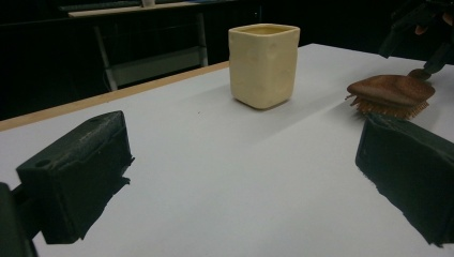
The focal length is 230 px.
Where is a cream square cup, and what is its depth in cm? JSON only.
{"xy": [262, 42], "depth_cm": 29.4}
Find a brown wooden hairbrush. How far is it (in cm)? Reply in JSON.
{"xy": [391, 94], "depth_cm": 29.9}
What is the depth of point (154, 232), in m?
0.182
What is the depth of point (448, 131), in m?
0.287
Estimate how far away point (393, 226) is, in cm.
18.0
